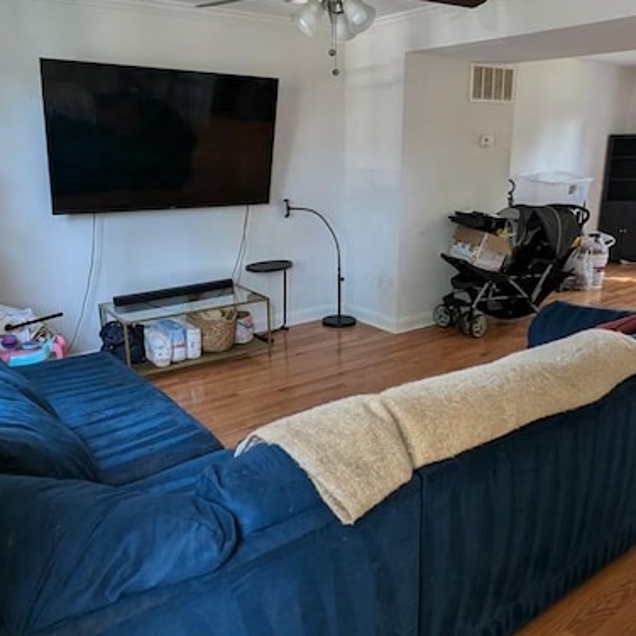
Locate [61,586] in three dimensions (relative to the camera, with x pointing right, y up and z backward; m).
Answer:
(-0.42, -0.45, -0.99)

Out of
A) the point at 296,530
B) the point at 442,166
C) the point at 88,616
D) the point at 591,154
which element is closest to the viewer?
the point at 88,616

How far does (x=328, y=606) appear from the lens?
1252 mm

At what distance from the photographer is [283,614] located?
1.18 m

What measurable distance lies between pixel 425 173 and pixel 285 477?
387 centimetres

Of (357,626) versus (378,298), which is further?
(378,298)

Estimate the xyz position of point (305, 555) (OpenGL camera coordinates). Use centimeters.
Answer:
(-2, -48, -120)

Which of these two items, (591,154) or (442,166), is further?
(591,154)

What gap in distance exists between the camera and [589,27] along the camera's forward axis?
333cm

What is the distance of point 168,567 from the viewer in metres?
1.05

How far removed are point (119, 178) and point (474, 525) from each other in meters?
3.19

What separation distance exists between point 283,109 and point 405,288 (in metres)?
1.67

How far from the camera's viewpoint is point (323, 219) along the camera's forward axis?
4958 millimetres

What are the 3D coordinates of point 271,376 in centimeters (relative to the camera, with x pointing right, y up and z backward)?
(-30, -39, -394)

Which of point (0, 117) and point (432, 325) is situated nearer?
point (0, 117)

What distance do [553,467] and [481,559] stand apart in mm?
330

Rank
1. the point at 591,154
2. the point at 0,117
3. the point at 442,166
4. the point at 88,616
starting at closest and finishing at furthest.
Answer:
the point at 88,616
the point at 0,117
the point at 442,166
the point at 591,154

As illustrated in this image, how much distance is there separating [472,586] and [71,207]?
3.21m

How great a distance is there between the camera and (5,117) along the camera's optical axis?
3509 mm

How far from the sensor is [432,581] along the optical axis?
1470 mm

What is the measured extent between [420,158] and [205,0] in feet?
6.10

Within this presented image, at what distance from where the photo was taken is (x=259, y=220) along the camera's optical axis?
461 cm

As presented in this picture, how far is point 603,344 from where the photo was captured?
5.96 feet
